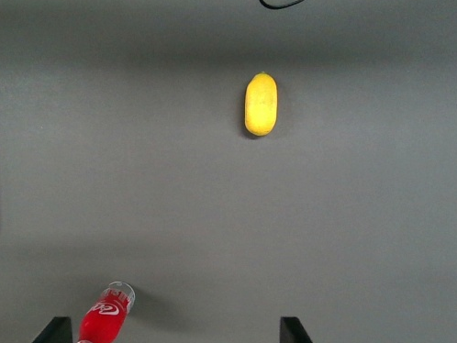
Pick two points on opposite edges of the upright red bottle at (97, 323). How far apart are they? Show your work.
Physical span ~ 5.4 cm
Edge pixels: (85, 314), (115, 338)
Apparent span = sqrt((115 - 85)**2 + (338 - 314)**2) = 38 px
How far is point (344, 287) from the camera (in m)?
0.578
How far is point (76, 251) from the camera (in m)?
0.579
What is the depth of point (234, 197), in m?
0.561
